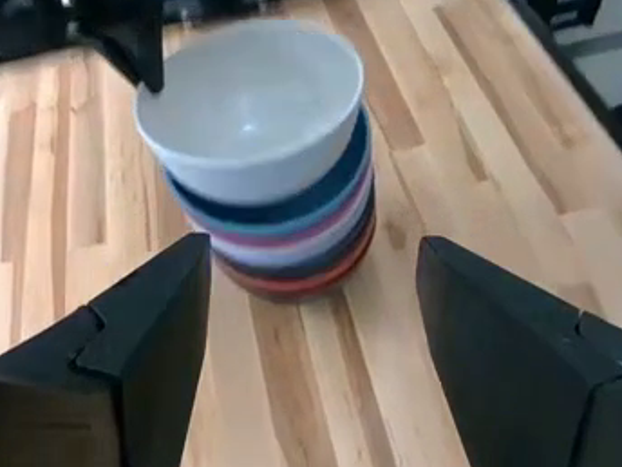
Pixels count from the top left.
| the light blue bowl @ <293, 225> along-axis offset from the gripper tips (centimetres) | 25.4 |
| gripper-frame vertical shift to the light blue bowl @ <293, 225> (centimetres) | 11.6 down |
